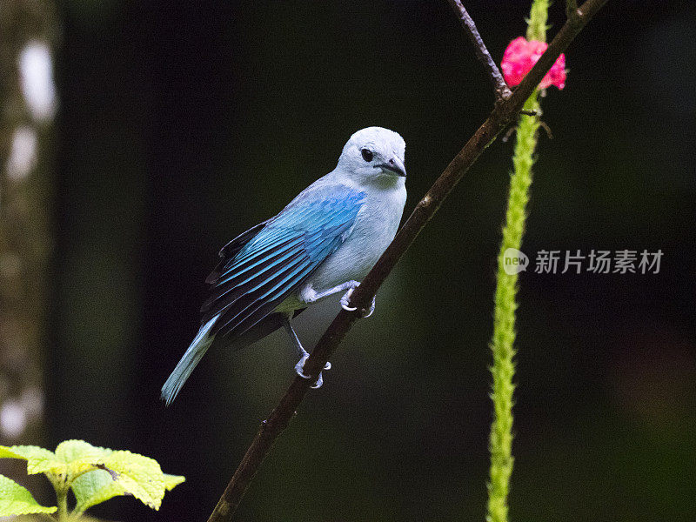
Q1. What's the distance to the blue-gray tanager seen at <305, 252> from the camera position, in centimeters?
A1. 42.1 centimeters

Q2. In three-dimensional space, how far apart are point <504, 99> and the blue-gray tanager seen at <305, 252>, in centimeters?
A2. 11.8 centimeters

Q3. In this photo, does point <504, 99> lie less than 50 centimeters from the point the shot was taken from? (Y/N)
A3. Y

